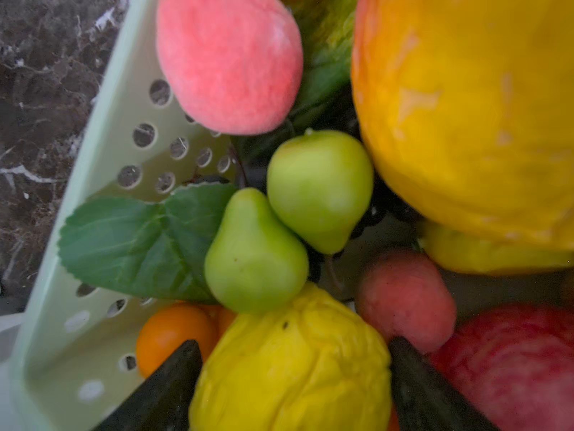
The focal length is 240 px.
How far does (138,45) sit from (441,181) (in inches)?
3.49

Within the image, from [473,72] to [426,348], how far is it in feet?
0.295

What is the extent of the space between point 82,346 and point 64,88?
0.653ft

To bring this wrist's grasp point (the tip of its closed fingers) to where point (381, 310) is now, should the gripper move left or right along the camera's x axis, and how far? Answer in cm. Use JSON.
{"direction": "right", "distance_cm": 3.5}

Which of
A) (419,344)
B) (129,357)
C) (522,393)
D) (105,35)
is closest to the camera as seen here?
(522,393)

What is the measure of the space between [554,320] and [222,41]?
0.125 m

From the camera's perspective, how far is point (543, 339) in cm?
6.8

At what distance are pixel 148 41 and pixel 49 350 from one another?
0.108 metres

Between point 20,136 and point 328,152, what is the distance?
288 mm

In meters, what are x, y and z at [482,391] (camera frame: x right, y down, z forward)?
(0.057, 0.048, 0.068)

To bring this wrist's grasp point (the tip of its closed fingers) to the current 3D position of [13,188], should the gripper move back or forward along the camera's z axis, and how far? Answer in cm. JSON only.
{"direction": "forward", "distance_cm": 12.4}

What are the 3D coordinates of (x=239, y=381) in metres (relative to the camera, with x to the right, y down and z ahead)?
(-0.013, 0.042, 0.067)

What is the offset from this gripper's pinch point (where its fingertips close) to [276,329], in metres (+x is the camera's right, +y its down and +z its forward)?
(-0.006, -0.018, -0.022)

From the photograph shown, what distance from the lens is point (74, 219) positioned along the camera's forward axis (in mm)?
80

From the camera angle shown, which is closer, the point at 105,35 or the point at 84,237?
the point at 84,237

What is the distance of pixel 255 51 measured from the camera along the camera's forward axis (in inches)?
2.45

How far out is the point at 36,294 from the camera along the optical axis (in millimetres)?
85

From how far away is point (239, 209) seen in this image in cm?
7.2

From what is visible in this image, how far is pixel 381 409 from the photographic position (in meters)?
0.071

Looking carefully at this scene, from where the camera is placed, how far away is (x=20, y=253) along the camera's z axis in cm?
21.7

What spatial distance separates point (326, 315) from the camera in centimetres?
7.5

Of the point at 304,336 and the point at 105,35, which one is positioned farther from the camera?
the point at 105,35

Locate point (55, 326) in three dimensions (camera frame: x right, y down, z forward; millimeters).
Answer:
(-85, 38, 92)

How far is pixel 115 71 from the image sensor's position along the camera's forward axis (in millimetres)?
73

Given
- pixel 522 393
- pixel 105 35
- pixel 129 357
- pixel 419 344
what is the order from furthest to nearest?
pixel 105 35 → pixel 129 357 → pixel 419 344 → pixel 522 393

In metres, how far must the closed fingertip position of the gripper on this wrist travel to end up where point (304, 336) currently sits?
0.030
